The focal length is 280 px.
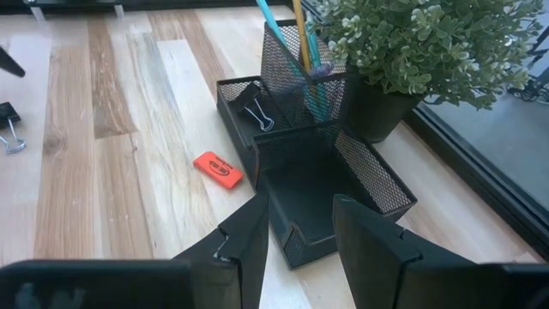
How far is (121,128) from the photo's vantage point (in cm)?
29.1

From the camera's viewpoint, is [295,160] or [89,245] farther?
[295,160]

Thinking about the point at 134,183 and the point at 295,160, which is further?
the point at 295,160

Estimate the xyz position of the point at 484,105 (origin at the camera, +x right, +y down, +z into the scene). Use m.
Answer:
(0.174, -0.043, 0.230)

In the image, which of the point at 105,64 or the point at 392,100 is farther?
the point at 105,64

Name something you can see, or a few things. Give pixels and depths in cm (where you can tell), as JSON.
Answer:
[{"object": "black binder clip", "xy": [258, 112], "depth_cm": 32.1}, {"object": "black mesh organizer", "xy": [317, 172]}]

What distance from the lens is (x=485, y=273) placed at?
0.039m

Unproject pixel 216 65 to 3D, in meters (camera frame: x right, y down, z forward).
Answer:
(-0.084, -0.128, 0.392)

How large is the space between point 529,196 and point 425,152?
10.4 cm

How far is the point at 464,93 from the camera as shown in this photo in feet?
0.754

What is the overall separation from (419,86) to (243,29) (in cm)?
35.2

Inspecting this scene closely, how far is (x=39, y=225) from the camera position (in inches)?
8.44

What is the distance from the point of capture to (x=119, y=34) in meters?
0.408

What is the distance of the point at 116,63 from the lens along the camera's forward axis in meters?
0.361

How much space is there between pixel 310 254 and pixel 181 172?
143 millimetres

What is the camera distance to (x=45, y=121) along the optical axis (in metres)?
0.282

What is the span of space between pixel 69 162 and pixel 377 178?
0.286 meters

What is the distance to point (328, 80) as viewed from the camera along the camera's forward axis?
0.240 meters
